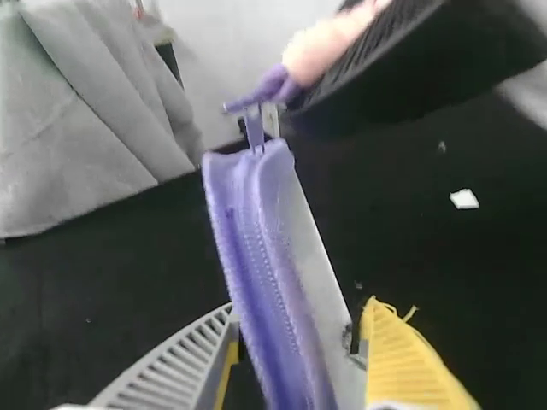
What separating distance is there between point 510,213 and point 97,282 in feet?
1.369

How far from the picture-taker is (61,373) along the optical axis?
320 mm

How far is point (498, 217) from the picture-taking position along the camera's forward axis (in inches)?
15.15

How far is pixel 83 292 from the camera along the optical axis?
38.3 cm

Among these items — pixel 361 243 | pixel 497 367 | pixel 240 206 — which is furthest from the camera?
pixel 361 243

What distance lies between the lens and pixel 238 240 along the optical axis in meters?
0.135

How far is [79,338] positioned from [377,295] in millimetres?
262

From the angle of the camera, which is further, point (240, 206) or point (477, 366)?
point (477, 366)

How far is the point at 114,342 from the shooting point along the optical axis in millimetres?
336

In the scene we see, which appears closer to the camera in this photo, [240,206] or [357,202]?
[240,206]

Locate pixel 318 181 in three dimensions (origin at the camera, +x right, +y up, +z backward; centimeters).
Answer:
(6.4, 2.3, -46.2)

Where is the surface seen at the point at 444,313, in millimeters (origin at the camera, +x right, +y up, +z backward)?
(146, -91, -317)

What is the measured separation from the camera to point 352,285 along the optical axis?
1.138 feet

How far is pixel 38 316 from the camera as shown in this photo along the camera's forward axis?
36.9cm

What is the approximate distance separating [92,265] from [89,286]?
0.029 m

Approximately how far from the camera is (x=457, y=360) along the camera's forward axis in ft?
0.937

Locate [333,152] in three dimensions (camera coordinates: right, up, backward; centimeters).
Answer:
(9.0, 6.3, -50.4)

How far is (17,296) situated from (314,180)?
340 mm

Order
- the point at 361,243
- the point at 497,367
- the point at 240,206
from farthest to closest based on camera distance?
the point at 361,243 → the point at 497,367 → the point at 240,206

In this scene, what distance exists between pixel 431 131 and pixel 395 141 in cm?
5.1

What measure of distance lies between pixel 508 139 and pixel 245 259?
464 millimetres

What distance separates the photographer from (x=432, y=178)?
0.440m
